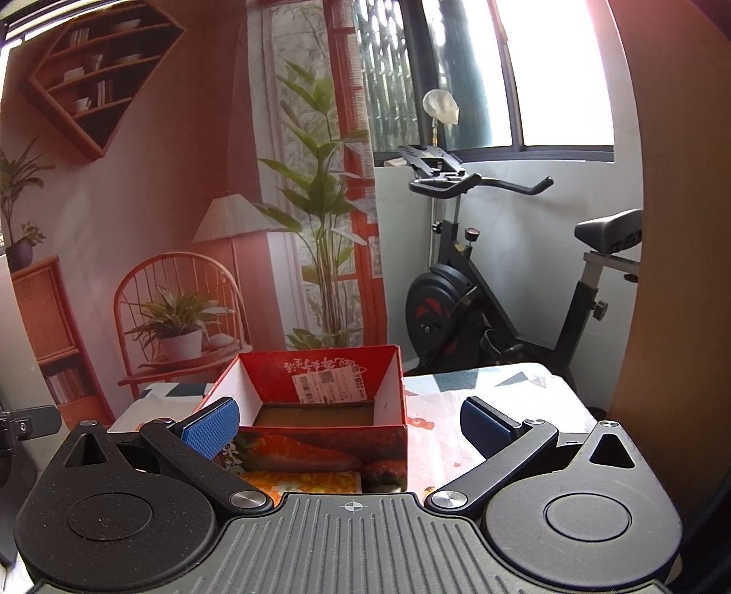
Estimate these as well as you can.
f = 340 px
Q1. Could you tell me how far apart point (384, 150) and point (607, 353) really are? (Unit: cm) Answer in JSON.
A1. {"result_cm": 145.9}

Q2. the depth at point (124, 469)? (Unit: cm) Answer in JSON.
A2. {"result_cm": 5.9}

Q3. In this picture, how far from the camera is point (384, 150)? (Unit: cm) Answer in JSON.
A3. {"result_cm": 168.5}

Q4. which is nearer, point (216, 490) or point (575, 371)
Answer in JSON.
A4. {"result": "point (216, 490)"}

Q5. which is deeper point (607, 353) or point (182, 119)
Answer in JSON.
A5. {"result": "point (607, 353)"}

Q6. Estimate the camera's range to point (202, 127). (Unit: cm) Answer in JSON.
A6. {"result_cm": 82.4}

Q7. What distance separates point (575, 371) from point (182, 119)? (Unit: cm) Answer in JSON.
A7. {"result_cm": 158.3}

